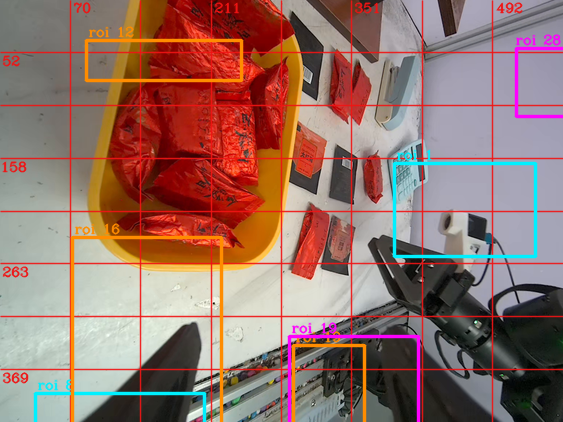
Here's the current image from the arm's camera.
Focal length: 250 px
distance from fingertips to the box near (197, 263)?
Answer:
Approximately 13.2cm
